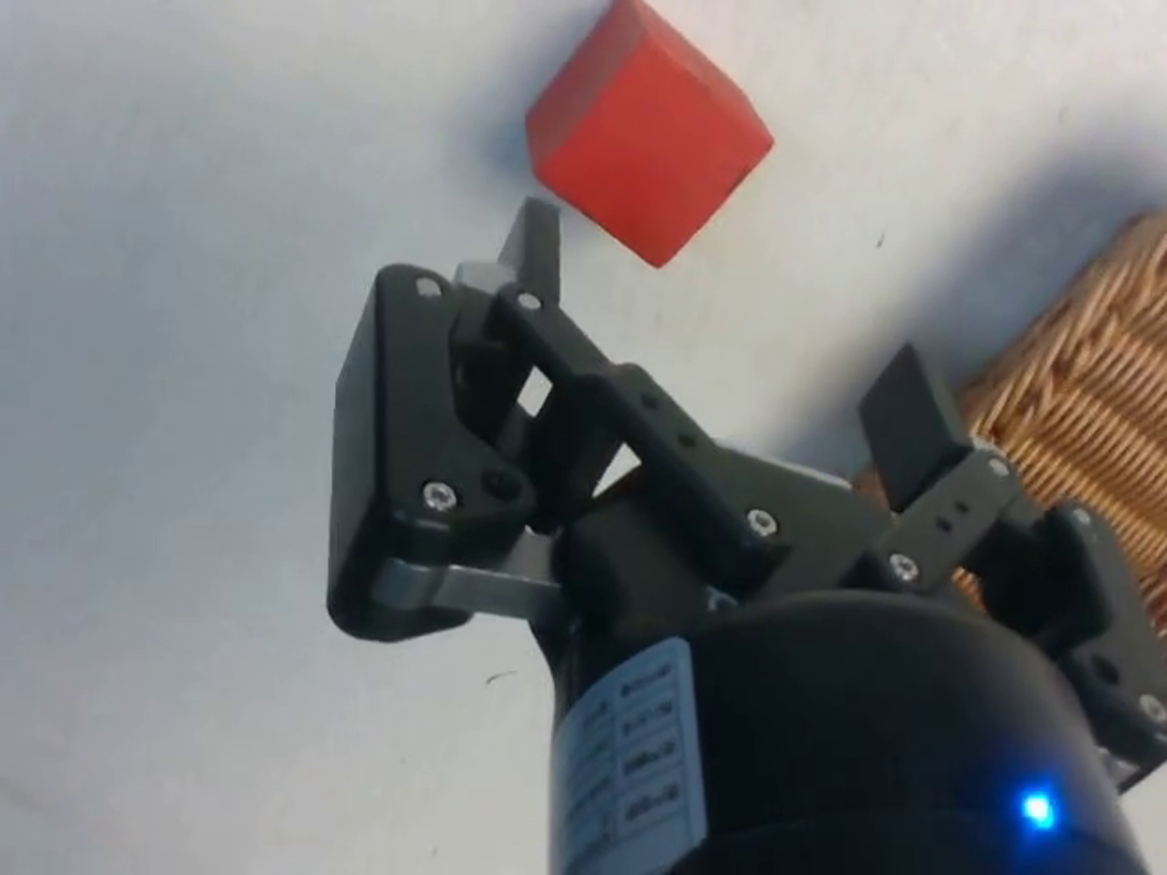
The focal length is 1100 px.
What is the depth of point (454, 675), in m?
0.49
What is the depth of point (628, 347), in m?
0.40
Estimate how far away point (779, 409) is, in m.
0.42
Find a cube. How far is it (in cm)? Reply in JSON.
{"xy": [644, 128], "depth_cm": 30.3}
